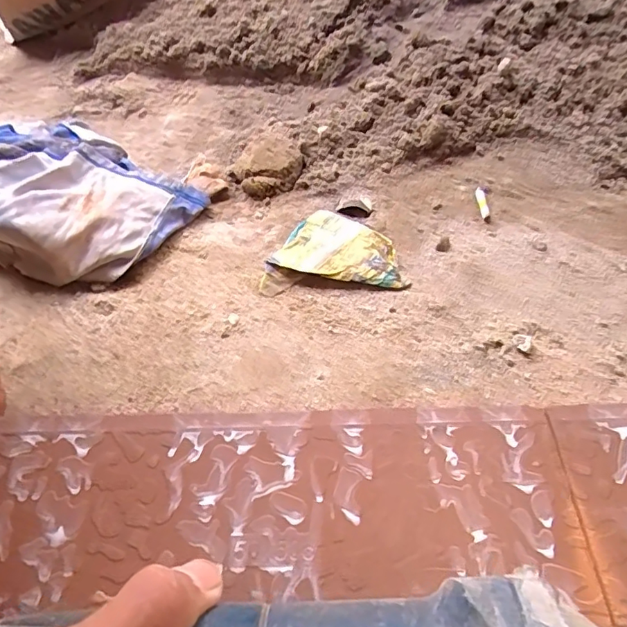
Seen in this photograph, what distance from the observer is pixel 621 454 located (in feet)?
0.95

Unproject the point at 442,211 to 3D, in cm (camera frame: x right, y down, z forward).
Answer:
(14.4, -11.4, 55.9)

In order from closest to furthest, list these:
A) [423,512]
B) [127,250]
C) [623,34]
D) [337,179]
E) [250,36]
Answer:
[423,512], [127,250], [337,179], [623,34], [250,36]

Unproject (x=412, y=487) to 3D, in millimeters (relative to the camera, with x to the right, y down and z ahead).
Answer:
(55, 96, 282)

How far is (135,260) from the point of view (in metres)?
0.49

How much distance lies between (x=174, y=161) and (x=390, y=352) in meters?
0.42

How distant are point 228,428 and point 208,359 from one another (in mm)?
136

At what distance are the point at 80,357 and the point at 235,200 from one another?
265 millimetres

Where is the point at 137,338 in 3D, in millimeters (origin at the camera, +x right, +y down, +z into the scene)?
(-156, 22, 448)

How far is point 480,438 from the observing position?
29.7cm

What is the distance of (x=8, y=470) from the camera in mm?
290

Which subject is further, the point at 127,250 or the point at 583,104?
the point at 583,104

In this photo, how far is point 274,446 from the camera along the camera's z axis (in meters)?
0.30

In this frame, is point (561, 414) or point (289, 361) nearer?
point (561, 414)

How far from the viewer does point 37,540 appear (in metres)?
0.27

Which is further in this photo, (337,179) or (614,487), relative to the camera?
(337,179)

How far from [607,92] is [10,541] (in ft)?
2.45

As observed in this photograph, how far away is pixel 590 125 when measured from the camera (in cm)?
61.1

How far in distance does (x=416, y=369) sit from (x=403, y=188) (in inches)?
9.61

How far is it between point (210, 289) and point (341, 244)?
13.8cm

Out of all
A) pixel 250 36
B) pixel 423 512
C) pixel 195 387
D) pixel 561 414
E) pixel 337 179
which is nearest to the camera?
pixel 423 512

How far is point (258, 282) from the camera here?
1.600ft

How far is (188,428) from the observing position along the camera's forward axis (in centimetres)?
30.5
